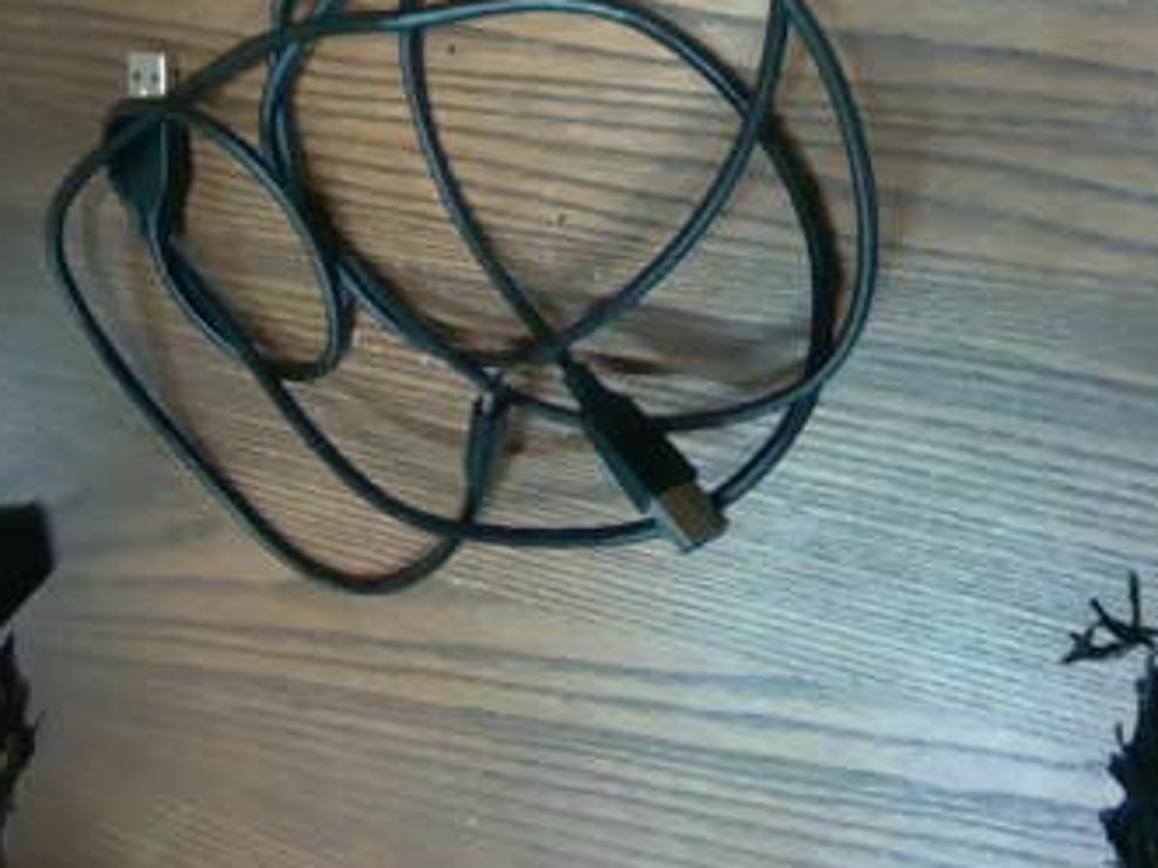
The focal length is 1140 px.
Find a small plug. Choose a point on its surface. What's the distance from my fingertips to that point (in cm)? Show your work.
Where the fingertips would meet: pixel (582, 716), depth ≈ 9.5 cm
Small plug: pixel (638, 449), depth ≈ 24.2 cm
Ahead = object depth - fingertip depth = 24.2 - 9.5 = 14.7 cm
Right of the fingertips ≈ 1.2 cm
Down from the fingertips ≈ -0.3 cm
Total distance = √(ahead² + right² + down²) = √(14.7² + 1.2² + (-0.3)²) = 14.8 cm
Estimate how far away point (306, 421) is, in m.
0.300
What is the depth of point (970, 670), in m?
0.258
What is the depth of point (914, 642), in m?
0.261
